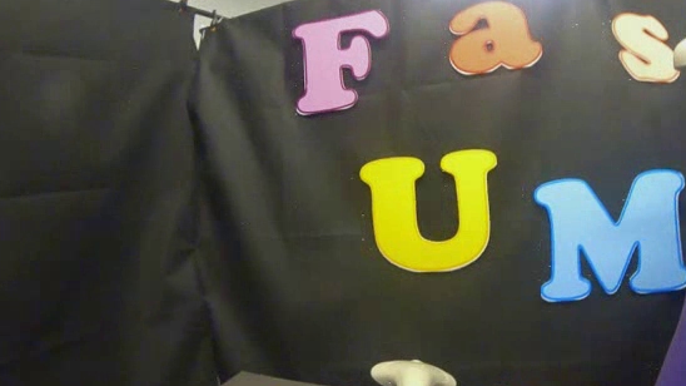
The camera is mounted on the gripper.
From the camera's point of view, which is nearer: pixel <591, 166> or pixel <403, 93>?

pixel <591, 166>

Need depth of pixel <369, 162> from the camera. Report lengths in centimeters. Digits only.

102

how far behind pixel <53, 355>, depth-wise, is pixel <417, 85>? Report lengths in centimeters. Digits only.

34

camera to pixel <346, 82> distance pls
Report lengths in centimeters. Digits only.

106

